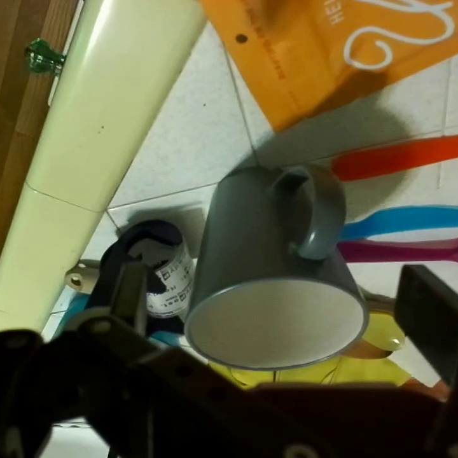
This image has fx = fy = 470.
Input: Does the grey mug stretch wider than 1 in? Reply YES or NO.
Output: YES
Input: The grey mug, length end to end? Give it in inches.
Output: 4.8
